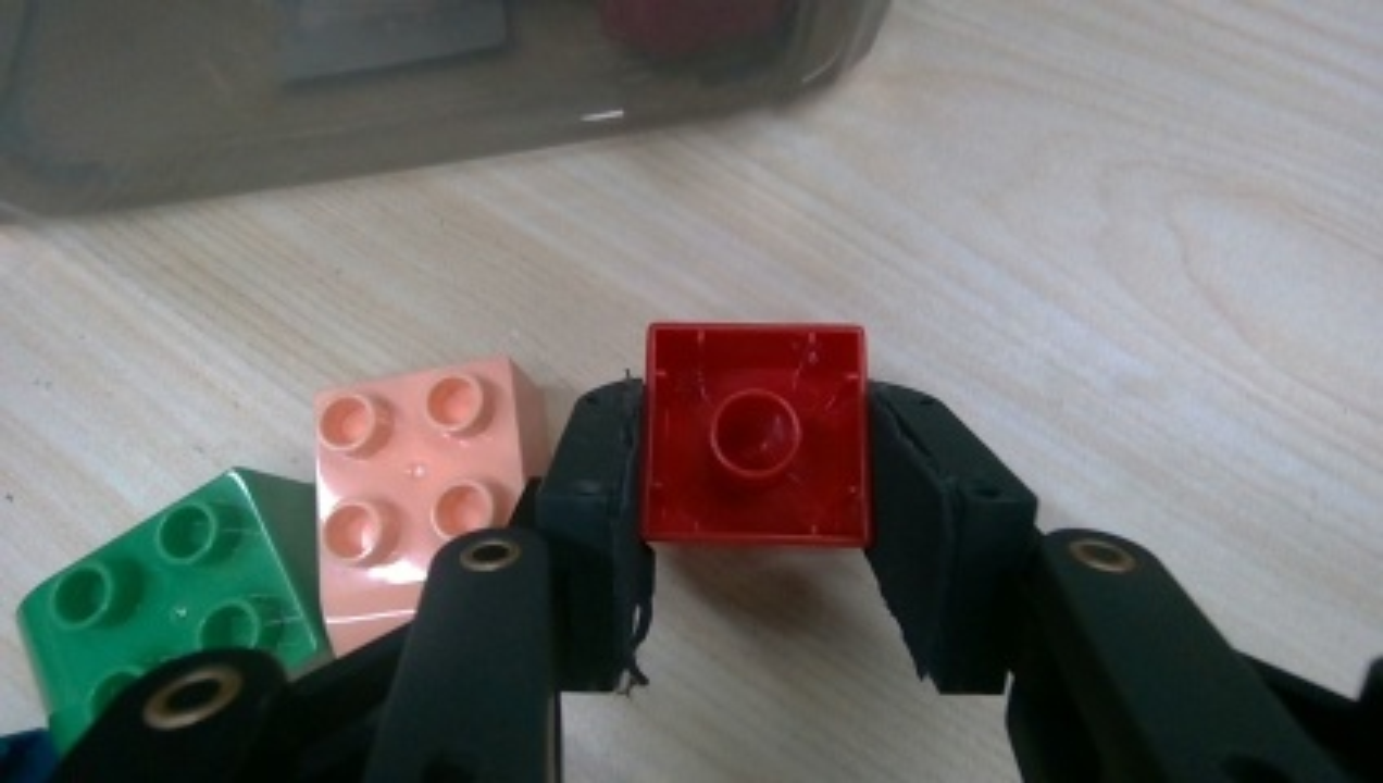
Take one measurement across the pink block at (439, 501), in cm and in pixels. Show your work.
Physical span ≈ 2.9 cm
Edges: (319, 524), (524, 486)
Apparent span = √((524 − 319)² + (524 − 486)²) = 208 px
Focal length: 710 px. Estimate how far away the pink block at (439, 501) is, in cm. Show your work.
Distance = focal length × physical span / apparent span = 710 × 2.9 / 208 = 9.9 cm
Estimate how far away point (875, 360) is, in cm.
12.6
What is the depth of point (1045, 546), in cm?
7.0
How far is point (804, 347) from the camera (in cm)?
9.5
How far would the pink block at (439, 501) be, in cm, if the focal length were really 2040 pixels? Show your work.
Distance = focal length × physical span / apparent span = 2040 × 2.9 / 208 = 28.4 cm
